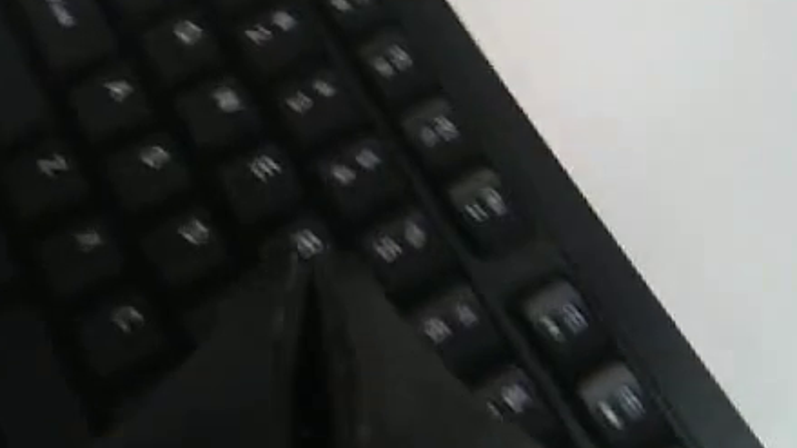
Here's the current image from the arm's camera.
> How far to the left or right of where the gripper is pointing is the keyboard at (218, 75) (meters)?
Roughly 0.017 meters left for the keyboard at (218, 75).
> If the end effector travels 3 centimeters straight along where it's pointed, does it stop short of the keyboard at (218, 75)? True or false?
true
